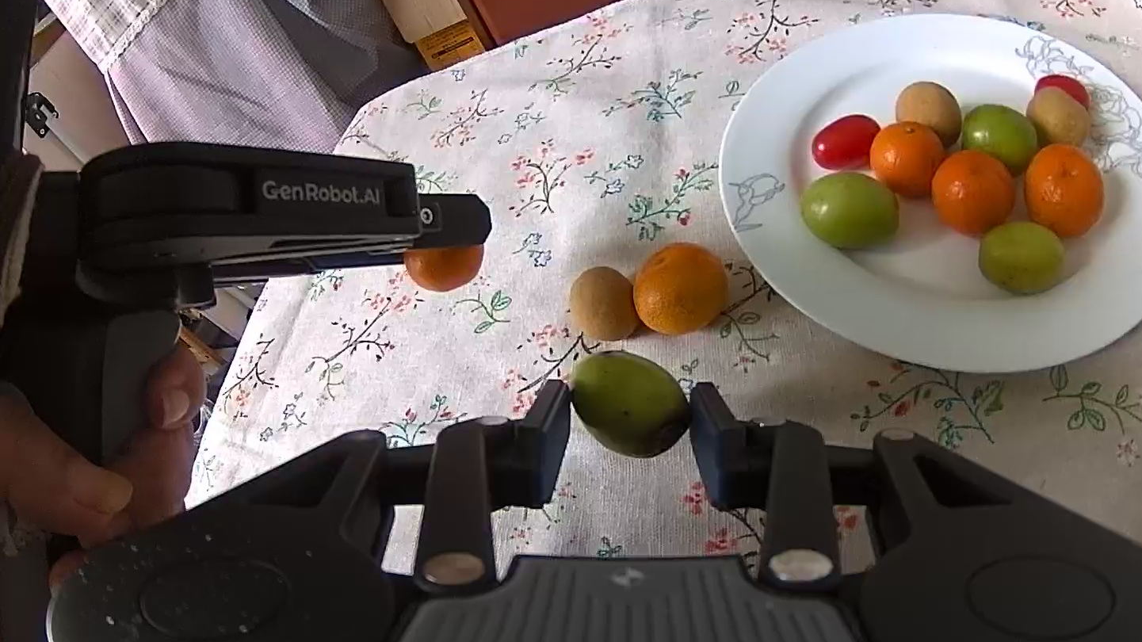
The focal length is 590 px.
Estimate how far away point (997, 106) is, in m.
0.194
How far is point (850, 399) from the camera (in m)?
0.178
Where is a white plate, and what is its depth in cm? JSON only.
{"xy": [918, 300], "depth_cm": 18.2}
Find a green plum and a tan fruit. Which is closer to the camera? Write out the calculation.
Green plum: pixel (852, 212), depth ~ 19.4 cm
Tan fruit: pixel (601, 297), depth ~ 21.7 cm
Compare the depths: 19.4 < 21.7
Answer: green plum
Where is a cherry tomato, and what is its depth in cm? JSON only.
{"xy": [1071, 86], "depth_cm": 19.5}
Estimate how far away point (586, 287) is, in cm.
22.0
